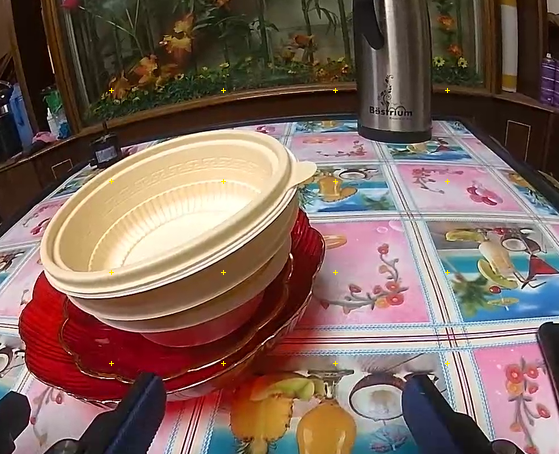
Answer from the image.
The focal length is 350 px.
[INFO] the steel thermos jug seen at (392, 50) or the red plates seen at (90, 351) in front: red plates
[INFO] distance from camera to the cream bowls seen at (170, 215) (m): 0.242
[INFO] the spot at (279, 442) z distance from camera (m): 0.146
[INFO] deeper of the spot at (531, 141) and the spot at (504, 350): spot at (531, 141)
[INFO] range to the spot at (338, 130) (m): 0.601
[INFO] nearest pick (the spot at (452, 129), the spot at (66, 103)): spot at (452, 129)
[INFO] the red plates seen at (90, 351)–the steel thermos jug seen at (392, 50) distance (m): 0.522
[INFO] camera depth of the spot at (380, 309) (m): 0.219
